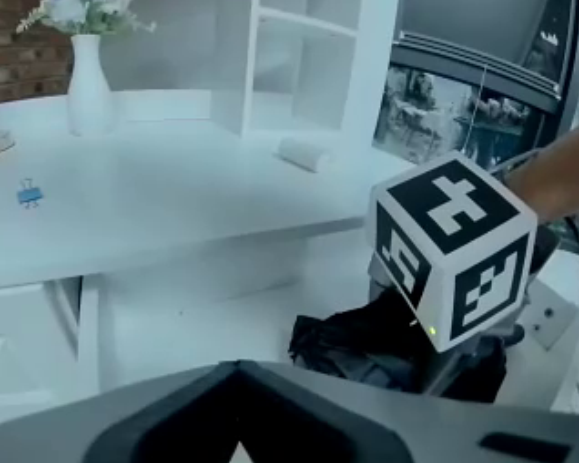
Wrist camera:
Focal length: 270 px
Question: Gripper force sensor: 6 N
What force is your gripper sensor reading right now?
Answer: 6 N

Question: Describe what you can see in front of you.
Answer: I see a white desk with a vase of flowers, a blue binder clip and a small white cylindrical object on it, next to a white shelf, with a cube covered in black-and-white markers and part of a person's arm on the right.

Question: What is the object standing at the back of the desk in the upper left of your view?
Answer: It is a white vase holding flowers.

Question: Say the depth of the blue clip at x=30, y=195.
Answer: Roughly 20.7 centimetres

Question: From where the camera is, is the spot at x=221, y=230 the more distant one compared to the spot at x=250, y=152? Reply YES or NO.
Answer: NO

Question: Checking: how far is the spot at x=321, y=334 from my camera right now?
Answer: Roughly 22.1 centimetres

